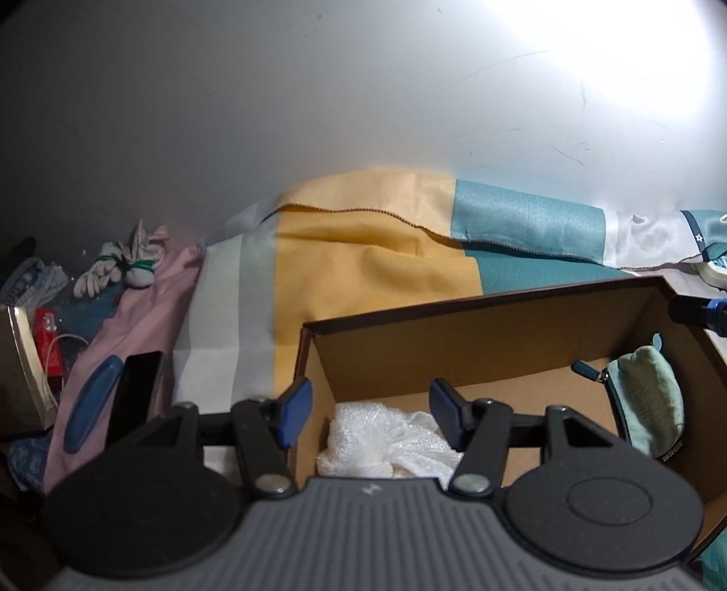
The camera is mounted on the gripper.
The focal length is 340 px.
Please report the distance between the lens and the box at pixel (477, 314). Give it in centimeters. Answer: 24.1 cm.
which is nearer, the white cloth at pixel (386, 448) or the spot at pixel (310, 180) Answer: The white cloth at pixel (386, 448).
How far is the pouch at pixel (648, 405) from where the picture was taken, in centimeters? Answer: 22.1 cm.
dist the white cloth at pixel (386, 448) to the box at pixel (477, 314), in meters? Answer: 0.117 m.
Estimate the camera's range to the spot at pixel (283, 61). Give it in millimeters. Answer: 333 mm.
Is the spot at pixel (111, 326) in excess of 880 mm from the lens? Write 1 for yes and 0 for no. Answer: 0
